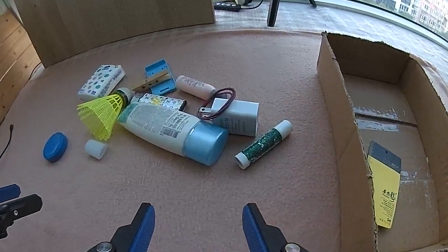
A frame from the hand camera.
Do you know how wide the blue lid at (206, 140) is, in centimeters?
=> 3.6 centimeters.
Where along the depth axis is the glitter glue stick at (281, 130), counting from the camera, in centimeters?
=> 19.8 centimeters.
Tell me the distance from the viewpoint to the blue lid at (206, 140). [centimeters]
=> 19.4 centimeters.
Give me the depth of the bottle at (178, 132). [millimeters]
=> 206 millimeters.
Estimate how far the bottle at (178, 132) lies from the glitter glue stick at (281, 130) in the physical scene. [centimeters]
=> 10.4 centimeters.
